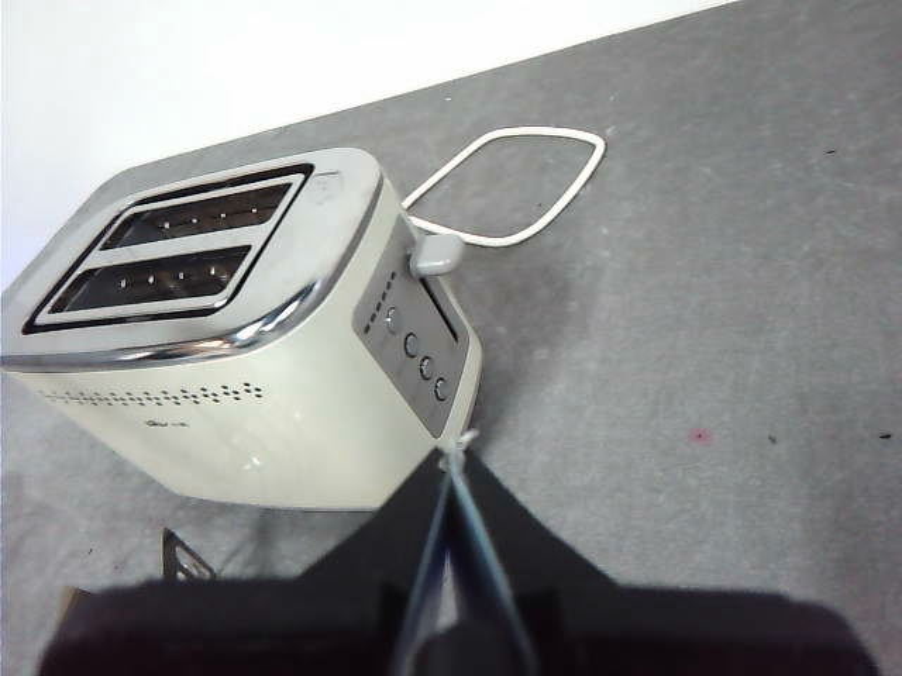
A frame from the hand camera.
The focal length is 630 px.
What direction, left or right, puts the gripper in line with the toaster at 251,327? left
Is the toaster at 251,327 beyond where the jaws end up after a 8cm advance along their pointing direction? yes
